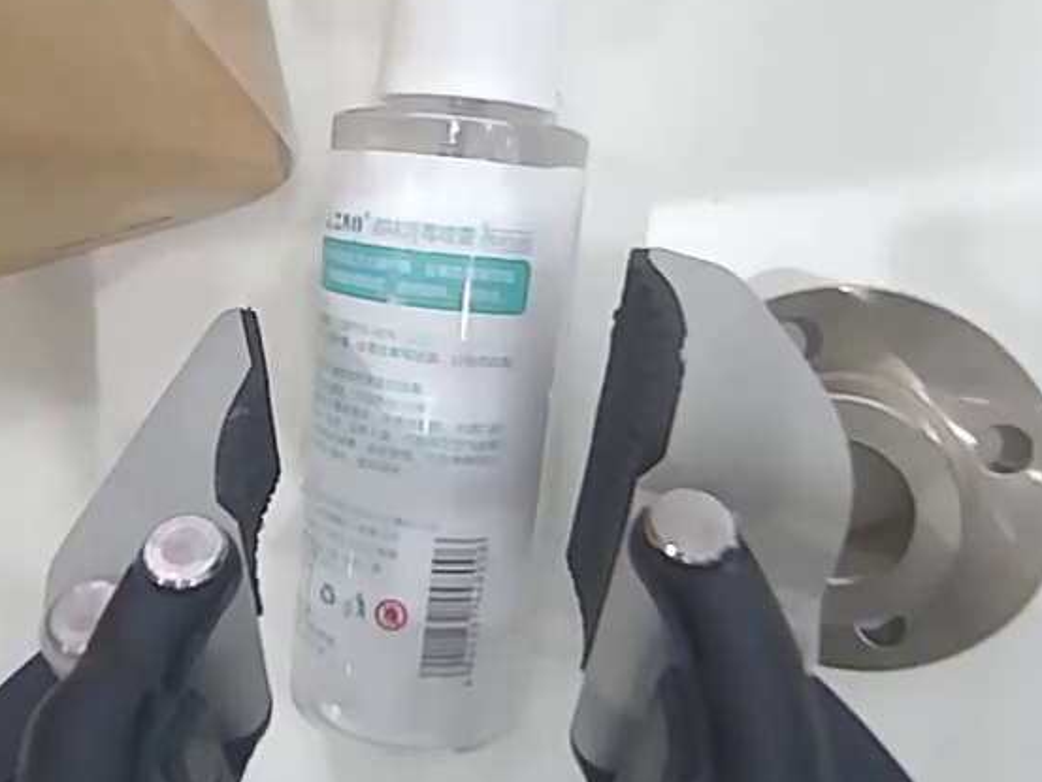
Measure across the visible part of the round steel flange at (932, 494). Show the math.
Physical size ≈ 4.9 cm
Endpoints: (896, 291), (961, 651)
Apparent size = sqrt((961 - 896)^2 + (651 - 291)^2) = 366 px
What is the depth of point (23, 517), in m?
0.226
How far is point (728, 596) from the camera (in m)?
0.076
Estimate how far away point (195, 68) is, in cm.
15.0
